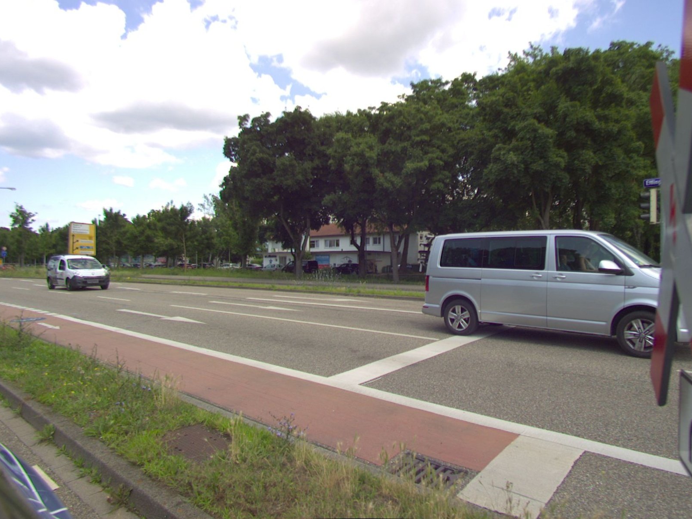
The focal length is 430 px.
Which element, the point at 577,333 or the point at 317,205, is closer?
the point at 577,333

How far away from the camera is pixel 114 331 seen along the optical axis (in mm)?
9373

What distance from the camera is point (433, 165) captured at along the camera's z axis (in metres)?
25.3

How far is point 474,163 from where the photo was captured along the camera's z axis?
24.3 metres

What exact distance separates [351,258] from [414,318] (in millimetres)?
51833

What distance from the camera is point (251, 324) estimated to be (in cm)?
998

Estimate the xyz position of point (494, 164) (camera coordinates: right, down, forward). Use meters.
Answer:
(7.27, -4.52, 20.82)

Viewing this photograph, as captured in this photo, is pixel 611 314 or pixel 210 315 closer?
pixel 611 314

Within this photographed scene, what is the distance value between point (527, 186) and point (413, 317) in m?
14.3

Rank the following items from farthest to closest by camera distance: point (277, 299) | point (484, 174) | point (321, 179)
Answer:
point (321, 179), point (484, 174), point (277, 299)

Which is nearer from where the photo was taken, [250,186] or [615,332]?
[615,332]

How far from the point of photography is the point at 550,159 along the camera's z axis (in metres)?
19.4

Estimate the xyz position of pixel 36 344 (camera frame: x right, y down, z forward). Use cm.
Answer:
(-490, 131, 708)

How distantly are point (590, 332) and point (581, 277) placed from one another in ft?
2.74

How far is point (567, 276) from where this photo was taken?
6.79m

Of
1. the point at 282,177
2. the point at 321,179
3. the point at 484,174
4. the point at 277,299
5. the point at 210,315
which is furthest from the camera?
the point at 321,179

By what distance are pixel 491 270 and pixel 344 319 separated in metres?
4.03

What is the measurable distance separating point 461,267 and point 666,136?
22.1 feet

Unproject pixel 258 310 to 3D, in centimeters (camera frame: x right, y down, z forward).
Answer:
(-251, 144, 1263)

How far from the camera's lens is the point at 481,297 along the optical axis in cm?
775

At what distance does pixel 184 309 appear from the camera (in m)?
13.0

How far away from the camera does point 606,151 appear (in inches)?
798

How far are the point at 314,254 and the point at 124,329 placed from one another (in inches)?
2221
